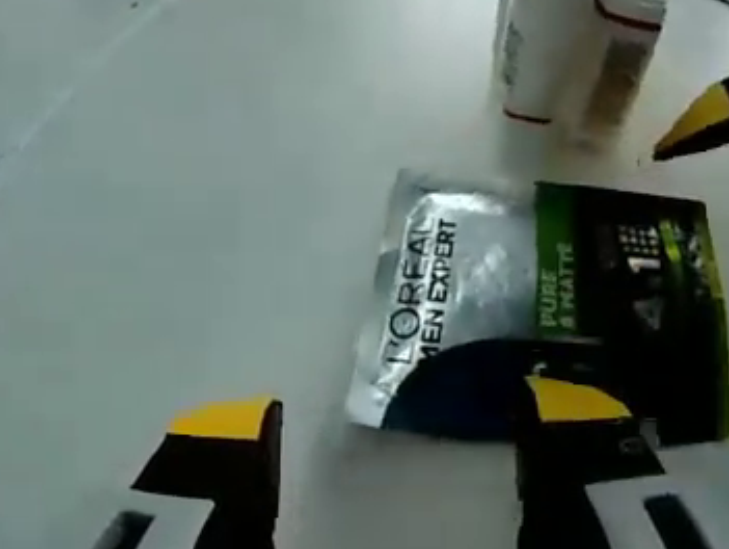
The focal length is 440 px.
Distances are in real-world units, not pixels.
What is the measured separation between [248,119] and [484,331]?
0.17 m

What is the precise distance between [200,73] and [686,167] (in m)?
0.31

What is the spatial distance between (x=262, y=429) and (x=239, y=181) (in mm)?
146

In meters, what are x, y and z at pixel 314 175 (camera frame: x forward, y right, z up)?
(0.209, -0.024, 0.047)

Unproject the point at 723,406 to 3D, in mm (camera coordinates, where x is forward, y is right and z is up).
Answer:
(133, 145, -65)

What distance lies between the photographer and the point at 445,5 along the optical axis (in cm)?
27.5

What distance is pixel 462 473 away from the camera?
14.3 centimetres

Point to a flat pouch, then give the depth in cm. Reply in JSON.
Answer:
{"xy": [551, 304], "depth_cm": 16.5}

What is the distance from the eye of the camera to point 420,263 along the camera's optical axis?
18.0 cm

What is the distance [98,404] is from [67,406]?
20 millimetres

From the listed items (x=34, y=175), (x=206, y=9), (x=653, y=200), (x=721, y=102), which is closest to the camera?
(x=721, y=102)

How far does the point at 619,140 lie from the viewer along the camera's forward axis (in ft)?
0.66

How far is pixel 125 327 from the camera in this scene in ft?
0.59

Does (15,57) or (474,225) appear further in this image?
(15,57)

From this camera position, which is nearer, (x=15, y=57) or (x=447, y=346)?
(x=447, y=346)

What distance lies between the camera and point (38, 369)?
17.1cm

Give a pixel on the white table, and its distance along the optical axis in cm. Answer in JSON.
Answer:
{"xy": [21, 229], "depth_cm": 21.2}

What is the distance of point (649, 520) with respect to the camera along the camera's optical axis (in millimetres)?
55

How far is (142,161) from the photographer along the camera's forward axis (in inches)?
8.89
